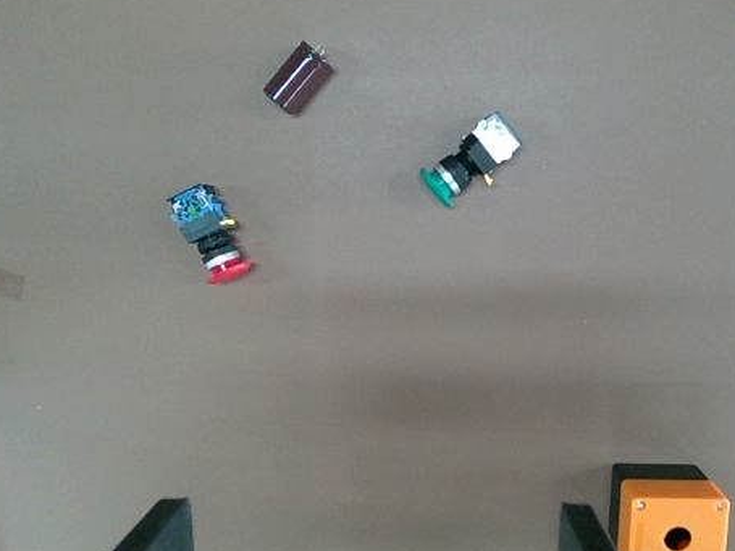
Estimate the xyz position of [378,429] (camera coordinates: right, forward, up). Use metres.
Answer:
(0.011, 0.559, -0.138)

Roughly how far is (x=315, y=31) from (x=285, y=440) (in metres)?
0.353

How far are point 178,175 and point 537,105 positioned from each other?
12.00 inches

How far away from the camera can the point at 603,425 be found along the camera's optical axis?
20.91 inches

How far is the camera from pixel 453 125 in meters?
0.508

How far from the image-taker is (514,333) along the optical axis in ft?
1.735

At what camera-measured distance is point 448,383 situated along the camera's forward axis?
54.4 cm

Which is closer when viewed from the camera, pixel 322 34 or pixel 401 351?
pixel 322 34

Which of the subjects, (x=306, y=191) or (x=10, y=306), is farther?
(x=10, y=306)

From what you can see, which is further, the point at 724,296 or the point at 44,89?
the point at 44,89

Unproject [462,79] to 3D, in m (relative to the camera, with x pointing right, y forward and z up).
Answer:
(0.077, 0.501, 0.157)

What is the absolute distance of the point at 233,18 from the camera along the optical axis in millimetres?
519

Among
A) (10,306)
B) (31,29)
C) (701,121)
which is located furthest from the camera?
(10,306)

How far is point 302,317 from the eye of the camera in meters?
0.552

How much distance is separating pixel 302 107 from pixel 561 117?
211 mm

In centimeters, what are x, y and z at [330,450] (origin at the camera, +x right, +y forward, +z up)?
(-3.3, 56.8, -15.8)

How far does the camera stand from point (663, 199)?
0.494 m

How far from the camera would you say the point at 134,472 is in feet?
1.959

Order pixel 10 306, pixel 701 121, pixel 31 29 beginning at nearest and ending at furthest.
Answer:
pixel 701 121, pixel 31 29, pixel 10 306

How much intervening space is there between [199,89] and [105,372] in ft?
0.872

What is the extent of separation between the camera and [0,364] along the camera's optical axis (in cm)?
59.6

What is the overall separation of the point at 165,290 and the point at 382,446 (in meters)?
0.236

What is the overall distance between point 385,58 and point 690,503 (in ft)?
1.414
